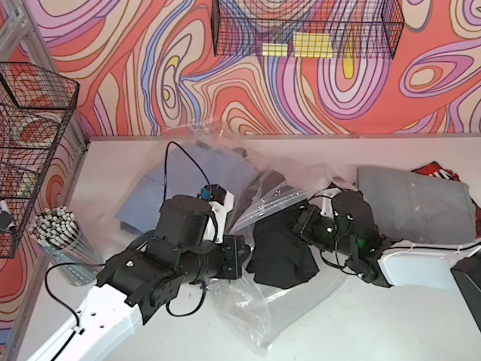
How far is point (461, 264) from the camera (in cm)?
54.5
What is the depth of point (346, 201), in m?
0.760
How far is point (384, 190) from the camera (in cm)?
103.2
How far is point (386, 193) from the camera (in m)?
1.033
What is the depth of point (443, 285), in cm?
59.5
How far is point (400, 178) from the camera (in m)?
1.069
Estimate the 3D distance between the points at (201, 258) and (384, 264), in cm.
28.8
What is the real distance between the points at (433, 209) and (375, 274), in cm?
33.8
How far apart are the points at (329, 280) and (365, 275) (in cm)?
12.2
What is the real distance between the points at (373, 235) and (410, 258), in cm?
12.7
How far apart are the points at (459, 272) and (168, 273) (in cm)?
35.3
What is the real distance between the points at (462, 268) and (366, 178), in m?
0.543
